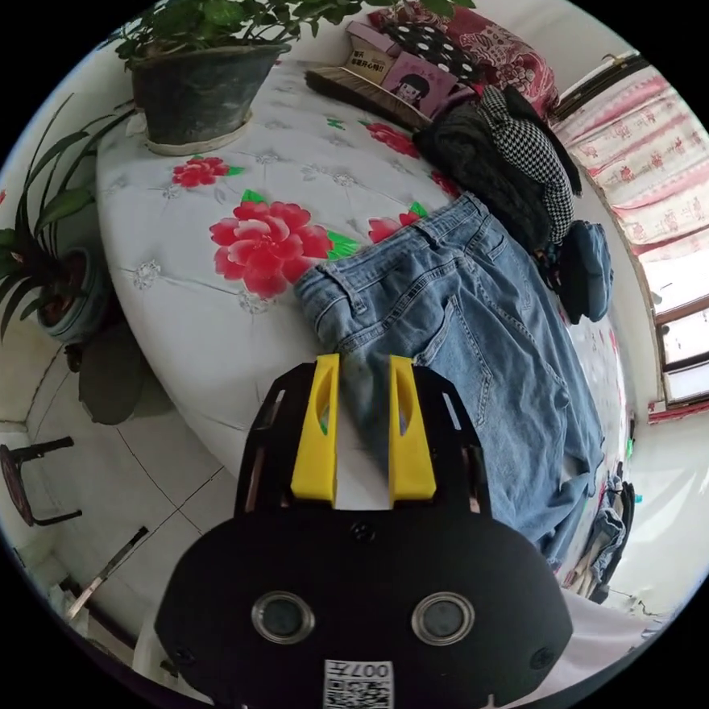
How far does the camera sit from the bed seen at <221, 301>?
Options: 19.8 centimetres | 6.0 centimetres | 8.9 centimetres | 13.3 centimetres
19.8 centimetres

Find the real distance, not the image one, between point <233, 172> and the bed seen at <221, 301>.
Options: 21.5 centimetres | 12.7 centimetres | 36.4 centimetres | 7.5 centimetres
21.5 centimetres

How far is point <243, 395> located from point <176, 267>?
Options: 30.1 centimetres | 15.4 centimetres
15.4 centimetres

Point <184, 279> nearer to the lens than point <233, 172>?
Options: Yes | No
Yes

